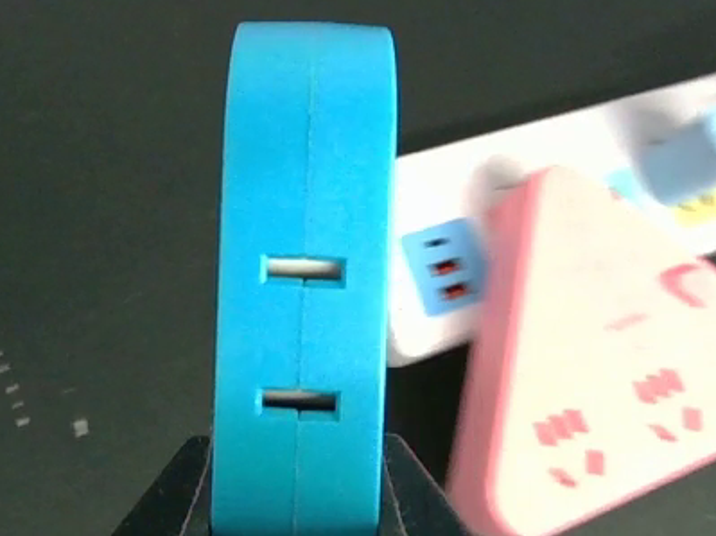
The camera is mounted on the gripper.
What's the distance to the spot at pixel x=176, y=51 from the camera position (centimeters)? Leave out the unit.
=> 30.7
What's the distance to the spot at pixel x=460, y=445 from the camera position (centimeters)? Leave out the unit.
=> 25.5
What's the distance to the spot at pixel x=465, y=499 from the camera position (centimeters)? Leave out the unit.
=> 24.5
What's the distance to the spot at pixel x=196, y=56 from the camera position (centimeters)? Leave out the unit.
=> 30.9
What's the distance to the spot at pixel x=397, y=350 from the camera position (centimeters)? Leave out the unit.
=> 27.1
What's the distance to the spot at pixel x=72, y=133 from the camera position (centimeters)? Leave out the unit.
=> 28.3
